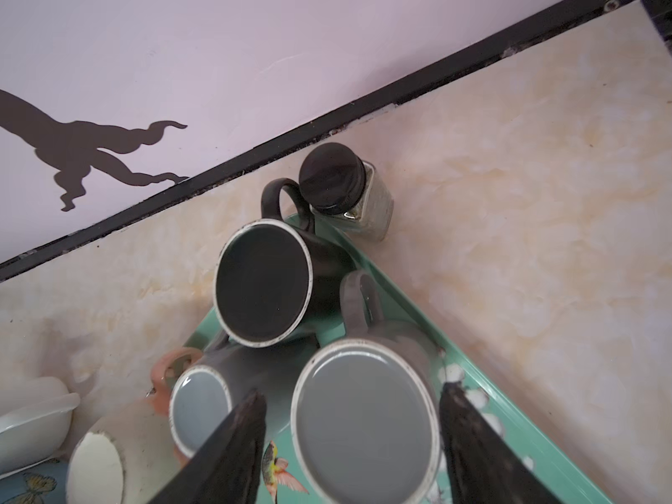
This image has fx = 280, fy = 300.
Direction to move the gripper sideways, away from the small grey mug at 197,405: right.
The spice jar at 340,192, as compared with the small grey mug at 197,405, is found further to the right in the image.
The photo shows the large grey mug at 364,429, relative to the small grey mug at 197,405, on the right.
